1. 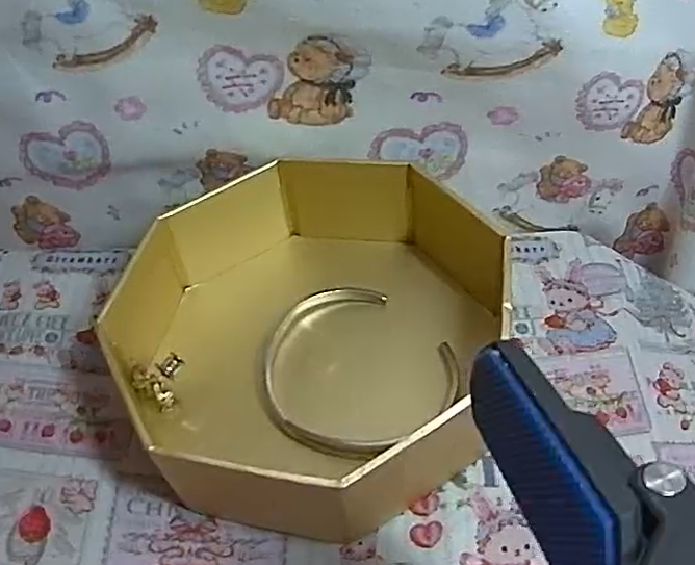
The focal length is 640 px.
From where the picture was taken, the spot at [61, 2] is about 172 mm away.
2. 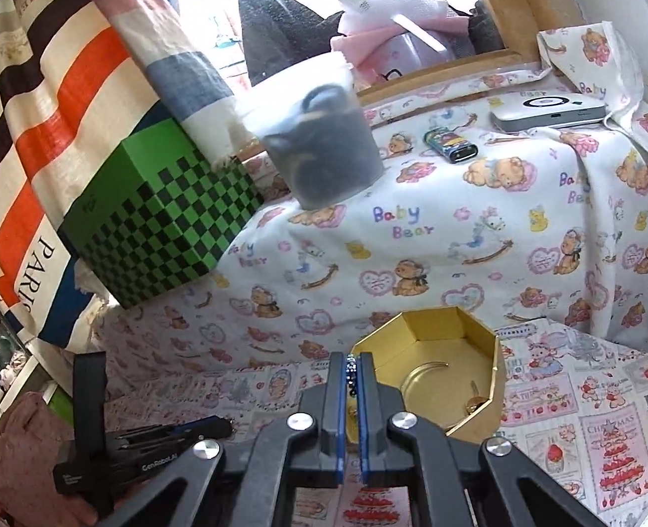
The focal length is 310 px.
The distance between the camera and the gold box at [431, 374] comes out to 221 mm.
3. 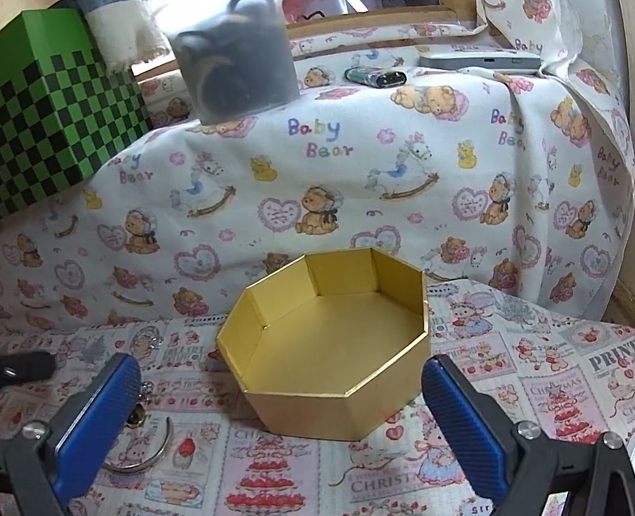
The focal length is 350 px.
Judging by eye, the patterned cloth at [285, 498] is 138 mm from the camera.
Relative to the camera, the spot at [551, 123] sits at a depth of 183 mm.
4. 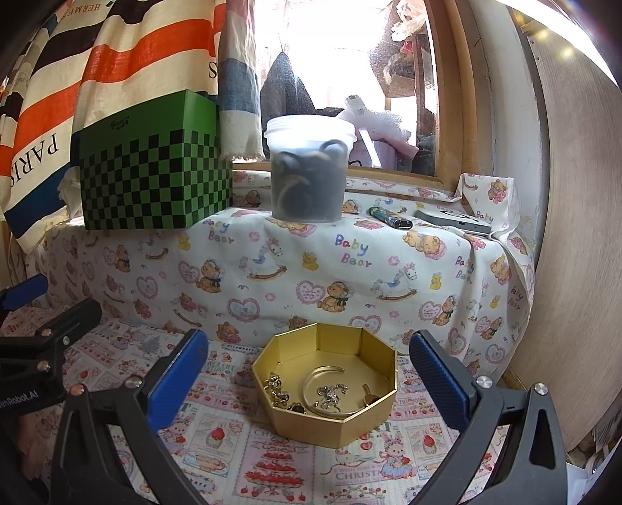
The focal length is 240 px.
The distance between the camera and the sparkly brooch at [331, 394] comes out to 192 mm.
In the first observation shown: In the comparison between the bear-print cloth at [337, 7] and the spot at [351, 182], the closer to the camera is the bear-print cloth at [337, 7].
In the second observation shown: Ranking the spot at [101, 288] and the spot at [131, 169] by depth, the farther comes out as the spot at [101, 288].
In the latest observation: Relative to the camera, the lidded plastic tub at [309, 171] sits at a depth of 211 mm.
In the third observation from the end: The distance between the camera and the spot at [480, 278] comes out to 210 mm.
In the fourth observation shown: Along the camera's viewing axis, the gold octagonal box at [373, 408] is 139 mm out.
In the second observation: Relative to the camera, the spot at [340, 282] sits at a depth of 245 mm.
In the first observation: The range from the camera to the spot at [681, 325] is 238 mm.
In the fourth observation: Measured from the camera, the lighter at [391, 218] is 235 mm away.
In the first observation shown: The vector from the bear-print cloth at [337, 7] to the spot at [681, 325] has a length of 185 mm.
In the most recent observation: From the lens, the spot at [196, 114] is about 174 mm away.
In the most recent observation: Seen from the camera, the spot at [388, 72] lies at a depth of 805 mm.
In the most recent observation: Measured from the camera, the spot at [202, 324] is 258 mm away.
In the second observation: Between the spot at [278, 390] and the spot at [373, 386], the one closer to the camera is the spot at [373, 386].
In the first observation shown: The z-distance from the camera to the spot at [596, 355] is 219 mm.
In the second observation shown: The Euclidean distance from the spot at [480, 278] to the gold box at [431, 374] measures 85 mm.
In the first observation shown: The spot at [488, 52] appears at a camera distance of 191 mm.
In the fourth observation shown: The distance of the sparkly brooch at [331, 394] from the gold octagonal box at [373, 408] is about 62 mm.
